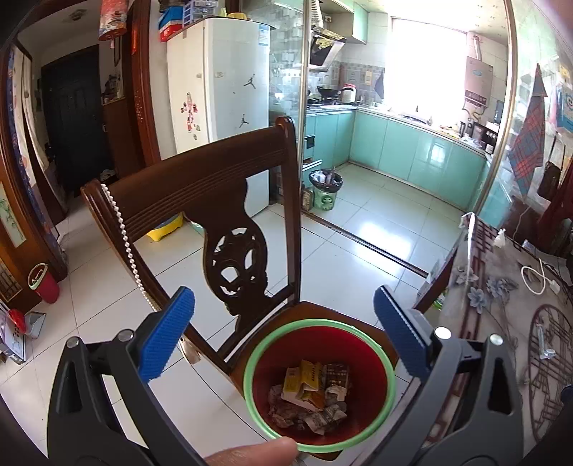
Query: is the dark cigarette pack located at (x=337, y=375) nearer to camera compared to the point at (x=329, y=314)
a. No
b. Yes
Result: b
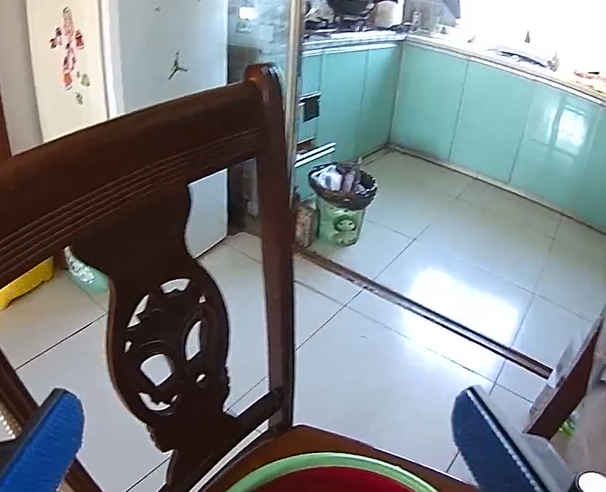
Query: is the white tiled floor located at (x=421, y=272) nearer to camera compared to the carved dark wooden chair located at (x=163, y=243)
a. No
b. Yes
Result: a
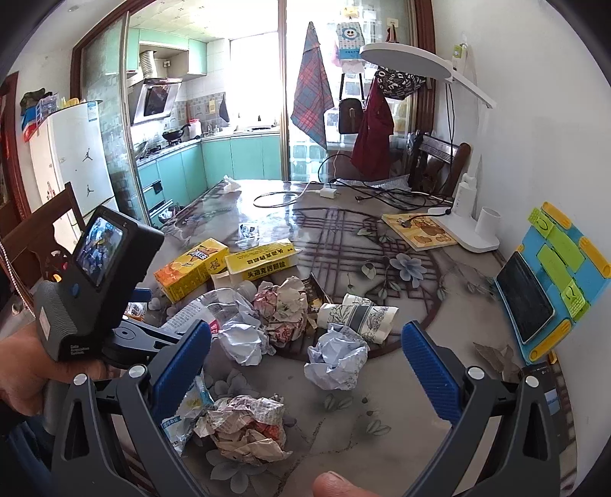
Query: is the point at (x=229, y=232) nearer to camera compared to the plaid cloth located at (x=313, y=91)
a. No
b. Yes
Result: b
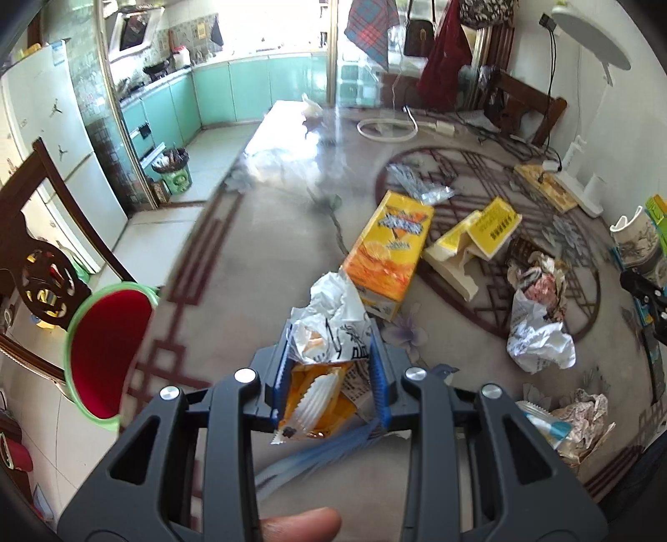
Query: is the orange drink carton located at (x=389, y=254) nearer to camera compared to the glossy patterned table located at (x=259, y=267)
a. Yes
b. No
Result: a
